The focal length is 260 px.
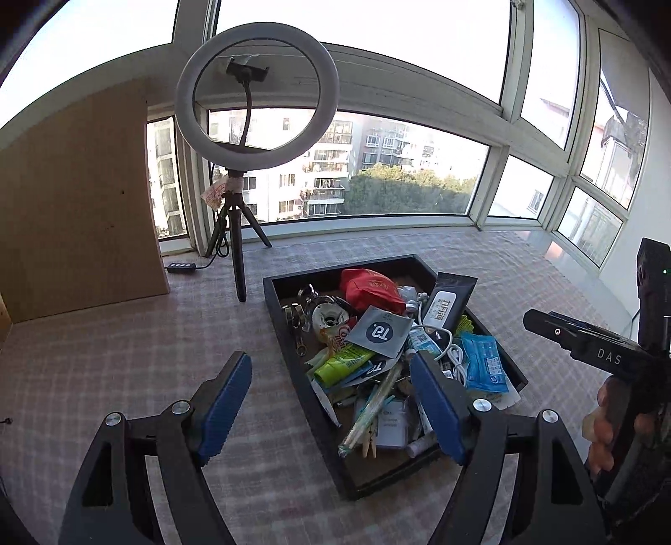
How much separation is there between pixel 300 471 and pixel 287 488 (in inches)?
1.09

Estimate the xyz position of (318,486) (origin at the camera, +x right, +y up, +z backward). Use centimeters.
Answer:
(-1.5, -23.7, -23.0)

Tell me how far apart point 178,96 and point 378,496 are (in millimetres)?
606

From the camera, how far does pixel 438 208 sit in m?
0.813

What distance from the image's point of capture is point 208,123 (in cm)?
40.1

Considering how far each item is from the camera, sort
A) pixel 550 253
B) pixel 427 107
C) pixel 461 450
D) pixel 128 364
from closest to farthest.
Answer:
1. pixel 461 450
2. pixel 128 364
3. pixel 427 107
4. pixel 550 253

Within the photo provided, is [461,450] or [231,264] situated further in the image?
[231,264]

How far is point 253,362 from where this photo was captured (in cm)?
35.5

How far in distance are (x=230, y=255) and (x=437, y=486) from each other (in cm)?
57.8

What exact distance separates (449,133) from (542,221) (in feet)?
3.071

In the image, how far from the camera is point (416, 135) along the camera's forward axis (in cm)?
60.6

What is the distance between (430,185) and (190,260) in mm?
725

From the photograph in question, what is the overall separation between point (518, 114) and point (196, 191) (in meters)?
1.001

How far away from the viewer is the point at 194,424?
6.6cm

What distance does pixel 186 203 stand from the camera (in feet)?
1.510

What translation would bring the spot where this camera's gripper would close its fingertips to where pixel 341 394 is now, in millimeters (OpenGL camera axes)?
(13, -108, -181)

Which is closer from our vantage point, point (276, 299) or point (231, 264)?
point (276, 299)

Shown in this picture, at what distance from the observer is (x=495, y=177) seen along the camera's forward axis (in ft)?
2.382

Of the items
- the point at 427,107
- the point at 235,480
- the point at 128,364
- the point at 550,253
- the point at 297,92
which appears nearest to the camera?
the point at 235,480

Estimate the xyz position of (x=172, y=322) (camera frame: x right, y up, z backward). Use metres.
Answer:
(-0.278, -0.067, -0.384)

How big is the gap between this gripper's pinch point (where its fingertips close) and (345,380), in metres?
0.198

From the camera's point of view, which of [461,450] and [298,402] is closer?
[461,450]

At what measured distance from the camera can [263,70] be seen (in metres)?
0.307

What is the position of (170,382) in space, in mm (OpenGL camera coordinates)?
(-236, -144, -302)

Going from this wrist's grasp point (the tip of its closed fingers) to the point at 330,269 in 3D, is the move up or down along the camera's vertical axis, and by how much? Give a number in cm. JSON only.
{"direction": "up", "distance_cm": 6.2}

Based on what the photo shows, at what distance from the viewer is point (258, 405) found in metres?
0.304

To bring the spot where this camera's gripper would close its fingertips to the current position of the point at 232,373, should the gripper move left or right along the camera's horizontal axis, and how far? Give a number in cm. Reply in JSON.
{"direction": "left", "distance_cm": 4.0}
